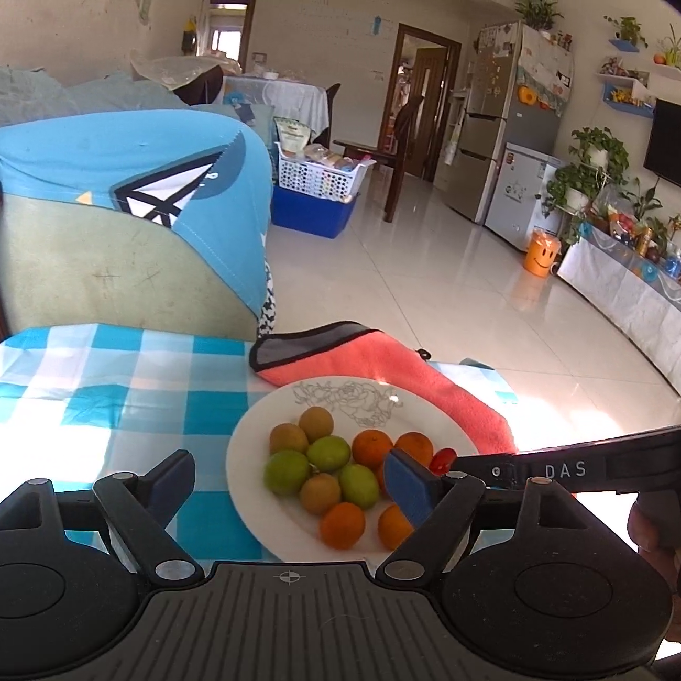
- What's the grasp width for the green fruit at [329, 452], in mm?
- ~31 mm
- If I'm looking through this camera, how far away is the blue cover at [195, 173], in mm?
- ~328 mm
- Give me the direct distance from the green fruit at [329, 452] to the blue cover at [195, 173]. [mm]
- ~273 mm
